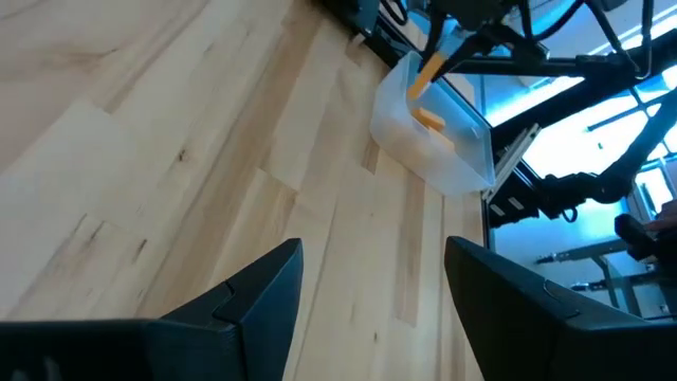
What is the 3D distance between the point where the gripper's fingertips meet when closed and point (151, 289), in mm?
176

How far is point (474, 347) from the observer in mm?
88

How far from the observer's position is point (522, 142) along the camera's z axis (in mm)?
567

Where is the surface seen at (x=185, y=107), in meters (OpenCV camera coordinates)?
(-0.128, -0.071, 0.280)

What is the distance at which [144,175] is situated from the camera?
0.24 meters

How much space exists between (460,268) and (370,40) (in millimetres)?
476

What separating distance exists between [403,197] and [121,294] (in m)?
0.31

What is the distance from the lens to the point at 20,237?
0.19 m

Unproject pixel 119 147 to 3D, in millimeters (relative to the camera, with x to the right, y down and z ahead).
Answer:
(-155, -32, 236)

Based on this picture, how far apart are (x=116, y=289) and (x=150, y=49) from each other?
0.630 feet

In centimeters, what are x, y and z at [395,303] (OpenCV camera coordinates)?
(5.5, 11.3, 35.4)

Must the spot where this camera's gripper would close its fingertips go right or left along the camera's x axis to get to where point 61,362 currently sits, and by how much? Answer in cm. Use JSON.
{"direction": "left", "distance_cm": 4.1}

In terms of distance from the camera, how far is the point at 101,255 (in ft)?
0.68

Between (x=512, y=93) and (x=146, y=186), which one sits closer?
(x=146, y=186)

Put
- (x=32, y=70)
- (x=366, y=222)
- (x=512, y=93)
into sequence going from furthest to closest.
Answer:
(x=512, y=93)
(x=366, y=222)
(x=32, y=70)

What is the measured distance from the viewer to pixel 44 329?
3.6 cm

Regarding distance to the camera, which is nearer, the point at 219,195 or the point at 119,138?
the point at 119,138

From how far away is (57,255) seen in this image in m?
0.19

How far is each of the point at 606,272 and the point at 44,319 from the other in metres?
3.38

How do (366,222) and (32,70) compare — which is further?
(366,222)

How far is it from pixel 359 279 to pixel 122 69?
0.27 meters

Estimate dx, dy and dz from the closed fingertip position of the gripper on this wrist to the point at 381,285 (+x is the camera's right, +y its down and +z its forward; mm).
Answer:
(30, 74, 242)

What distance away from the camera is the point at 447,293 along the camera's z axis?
1.373 feet

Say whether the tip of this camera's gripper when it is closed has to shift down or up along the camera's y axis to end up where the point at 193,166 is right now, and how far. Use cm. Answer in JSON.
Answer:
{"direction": "up", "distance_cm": 4.1}

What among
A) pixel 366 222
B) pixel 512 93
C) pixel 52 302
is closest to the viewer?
pixel 52 302

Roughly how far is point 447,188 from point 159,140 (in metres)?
0.36

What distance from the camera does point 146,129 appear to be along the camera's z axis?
0.25 meters
